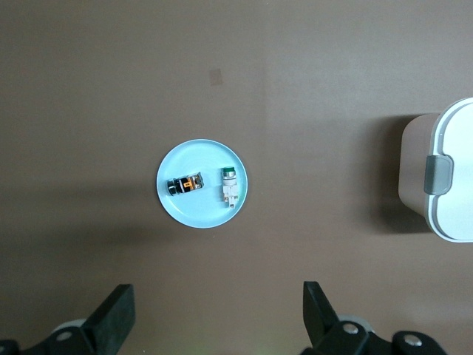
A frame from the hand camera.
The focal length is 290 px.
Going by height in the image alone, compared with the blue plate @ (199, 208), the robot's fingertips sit lower.
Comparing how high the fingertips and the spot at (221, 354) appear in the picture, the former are higher.
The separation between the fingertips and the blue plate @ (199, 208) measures 44.9 centimetres.
